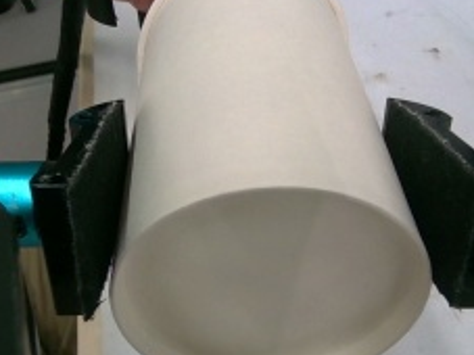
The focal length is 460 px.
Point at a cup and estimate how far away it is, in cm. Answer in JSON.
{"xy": [268, 168], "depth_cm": 7.1}
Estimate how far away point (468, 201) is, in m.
0.074
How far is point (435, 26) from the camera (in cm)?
35.6
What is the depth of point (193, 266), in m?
0.079
